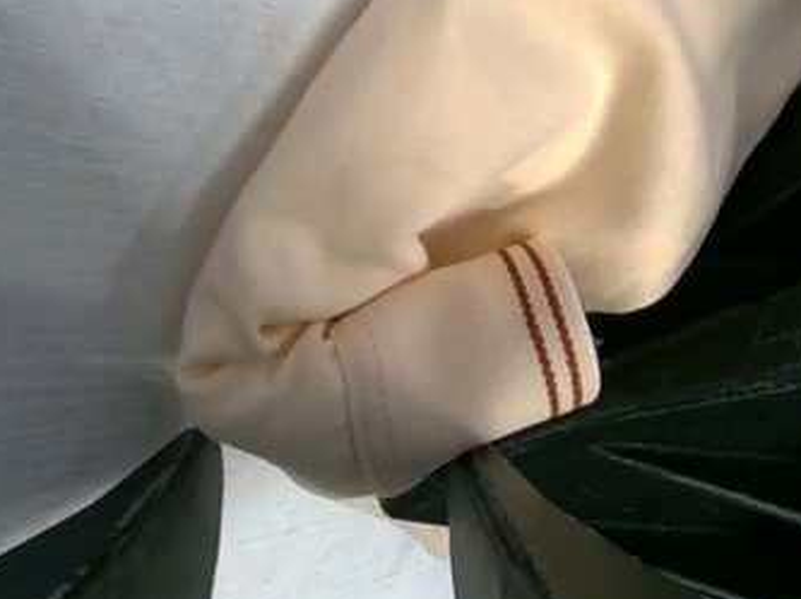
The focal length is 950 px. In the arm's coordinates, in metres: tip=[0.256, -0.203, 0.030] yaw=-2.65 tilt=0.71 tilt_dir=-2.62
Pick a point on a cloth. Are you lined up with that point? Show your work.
Cloth: at (508, 157)
Where the gripper would land if it went straight down: (336, 444)
Error right in the image ≈ 0.029 m
Error up in the image ≈ 0.043 m
Image right, in the arm's axes = (cos(yaw), sin(yaw)) = (cos(-2.65), sin(-2.65)) = (-0.882, -0.472)
Image up, in the arm's axes = (-sin(yaw), cos(yaw)) = (0.472, -0.882)
Move = error right × image right + error up × image up = 0.029 × (-0.882, -0.472) + 0.043 × (0.472, -0.882) = (-0.005, -0.052) m
Goal = tip + move = (0.256, -0.203) + (-0.005, -0.052) = (0.251, -0.255) m
Length of the move = √((-0.005)² + (-0.052)²) = 0.052 m
Lined up (within 0.02 m)? 0.052 ≥ 0.02, so no
